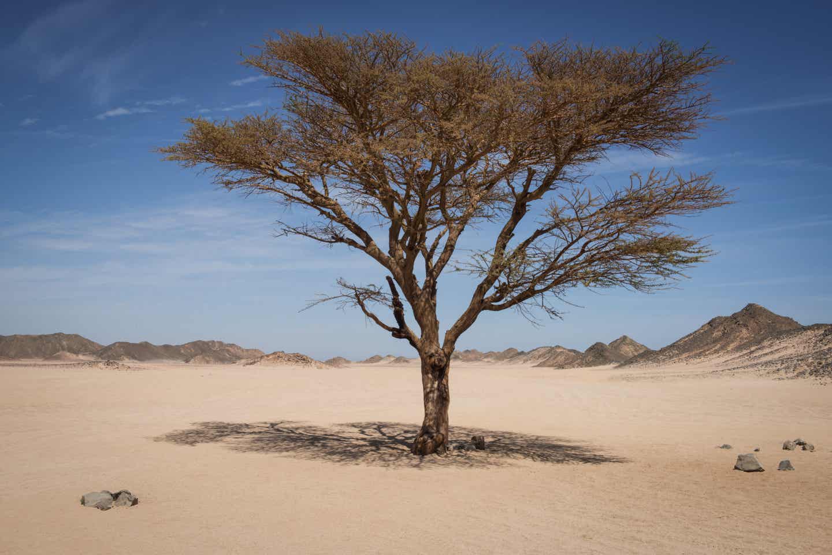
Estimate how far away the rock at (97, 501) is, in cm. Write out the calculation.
Edge pixels: (80, 500), (113, 500)
Physical size ≈ 40.5 cm
Apparent size = 113 − 80 = 33 px
Focal length ≈ 600 px
Distance = focal length × physical size ÷ apparent size = 600 × 40.5 ÷ 33 = 736.4 cm
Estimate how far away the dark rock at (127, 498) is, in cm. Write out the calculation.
Edge pixels: (113, 498), (138, 498)
Physical size ≈ 30.9 cm
Apparent size = 138 − 113 = 25 px
Distance = focal length × physical size ÷ apparent size = 600 × 30.9 ÷ 25 = 741.6 cm
